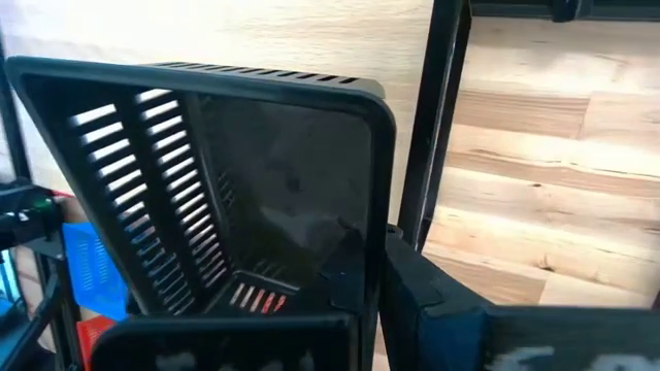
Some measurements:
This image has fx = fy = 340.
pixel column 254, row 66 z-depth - 38.9 centimeters
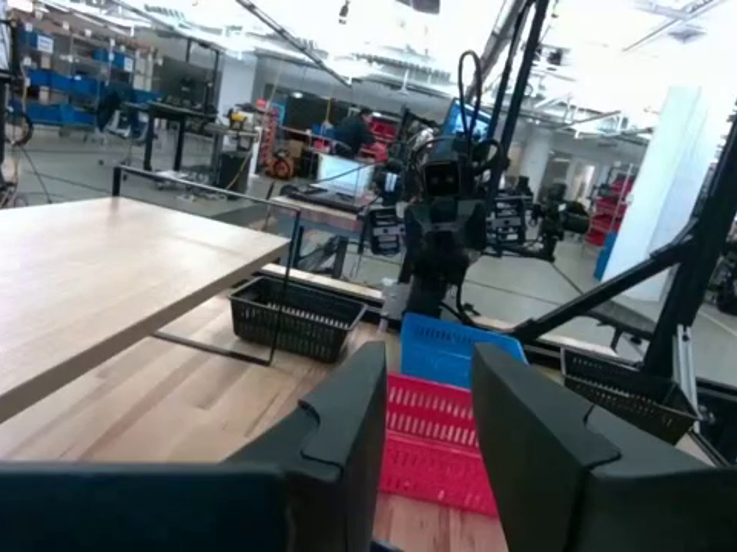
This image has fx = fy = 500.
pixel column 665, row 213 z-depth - 319.6 centimeters
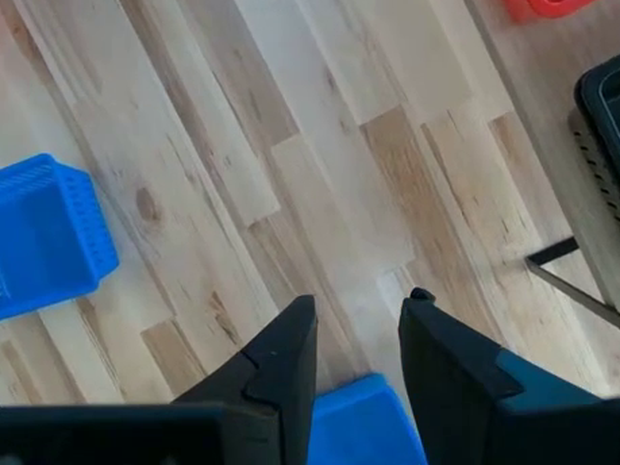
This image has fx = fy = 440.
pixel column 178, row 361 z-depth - 40.9 centimeters
